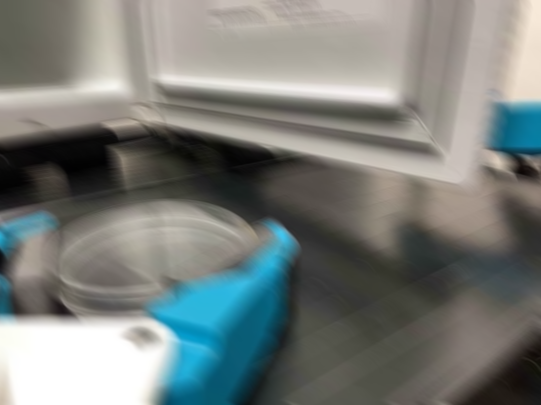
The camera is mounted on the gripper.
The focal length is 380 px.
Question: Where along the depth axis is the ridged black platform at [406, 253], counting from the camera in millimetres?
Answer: Around 216 millimetres.

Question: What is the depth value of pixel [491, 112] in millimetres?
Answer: Around 184 millimetres.

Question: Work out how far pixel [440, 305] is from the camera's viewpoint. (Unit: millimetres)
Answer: Around 173 millimetres.

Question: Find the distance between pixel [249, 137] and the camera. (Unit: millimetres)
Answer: Around 304 millimetres.

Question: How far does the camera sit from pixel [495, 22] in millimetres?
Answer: Around 169 millimetres.

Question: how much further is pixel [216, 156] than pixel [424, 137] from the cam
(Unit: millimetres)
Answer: Around 217 millimetres.

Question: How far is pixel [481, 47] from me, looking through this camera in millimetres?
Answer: Around 176 millimetres.

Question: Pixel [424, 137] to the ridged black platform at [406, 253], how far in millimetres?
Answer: Around 65 millimetres.

